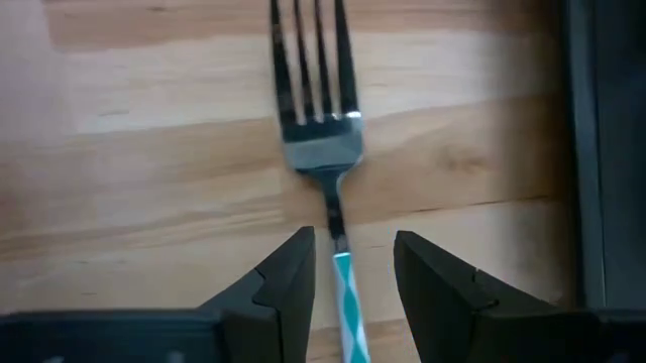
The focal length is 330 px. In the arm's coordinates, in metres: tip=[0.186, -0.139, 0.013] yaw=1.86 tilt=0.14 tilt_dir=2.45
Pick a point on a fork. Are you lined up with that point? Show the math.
Fork: pixel (321, 132)
Where the gripper would land: (348, 224)
Gap right in the picture ≈ -0.011 m
Gap up in the picture ≈ 0.034 m
Picture right, in the arm's axes = (cos(yaw), sin(yaw)) = (cos(1.86), sin(1.86)) = (-0.285, 0.958)
Picture up, in the arm's axes = (-sin(yaw), cos(yaw)) = (-0.958, -0.285)
Move = gap right * picture right + gap up * picture up = -0.011 * (-0.285, 0.958) + 0.034 * (-0.958, -0.285) = (-0.029, -0.020) m
New position = tip + move = (0.186, -0.139) + (-0.029, -0.020) = (0.157, -0.159) m
Distance to move = sqrt((-0.029)^2 + (-0.020)^2) = 0.035 m
Lined up (within 0.02 m)? 0.035 >= 0.02, so no
